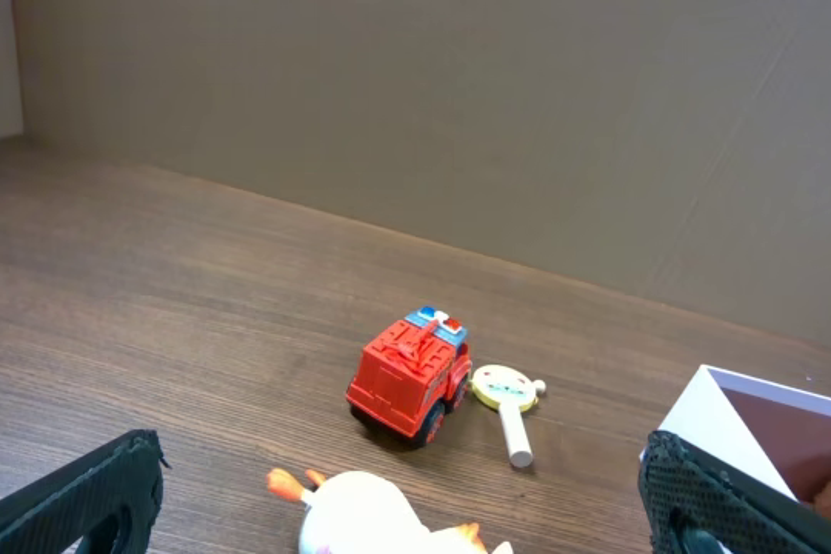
<question>If the goal is to move the gripper away from the rattle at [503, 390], is the correct sideways direction left or right?
[A] right
[B] left</question>
<answer>B</answer>
<question>is the red toy within 40 cm of the gripper fingertips, measured straight-line?
[A] No
[B] Yes</question>
<answer>B</answer>
